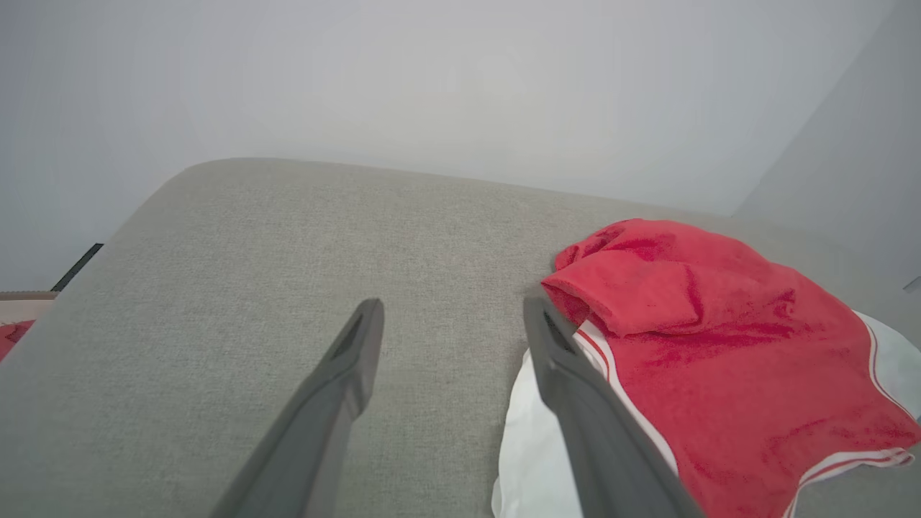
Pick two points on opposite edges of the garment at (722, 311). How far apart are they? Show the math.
Actual size: about 24.8 cm
Edge pixels: (655, 221), (841, 471)
Size in the image = sqrt((841 - 655)^2 + (471 - 221)^2) = 312 px
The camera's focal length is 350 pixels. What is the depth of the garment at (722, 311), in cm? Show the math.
Distance = focal length * actual size / size in the image = 350 * 24.8 / 312 = 27.8 cm
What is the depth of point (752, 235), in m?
0.51
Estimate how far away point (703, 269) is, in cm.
28.4
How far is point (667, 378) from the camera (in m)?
0.28
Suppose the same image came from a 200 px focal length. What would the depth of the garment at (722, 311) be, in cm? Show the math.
Distance = focal length * actual size / size in the image = 200 * 24.8 / 312 = 15.9 cm
